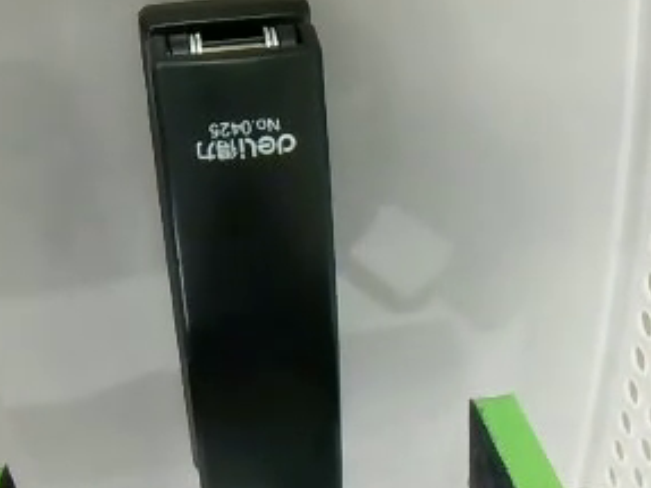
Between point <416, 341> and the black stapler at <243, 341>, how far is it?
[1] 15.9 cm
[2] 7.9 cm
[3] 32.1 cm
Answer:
2
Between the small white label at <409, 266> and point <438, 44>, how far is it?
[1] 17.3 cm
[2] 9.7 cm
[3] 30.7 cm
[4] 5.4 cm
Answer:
4
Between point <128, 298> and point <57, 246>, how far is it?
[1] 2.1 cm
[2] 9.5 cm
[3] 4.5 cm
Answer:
1
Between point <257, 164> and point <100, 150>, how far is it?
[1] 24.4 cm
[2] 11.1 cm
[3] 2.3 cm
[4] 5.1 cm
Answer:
4
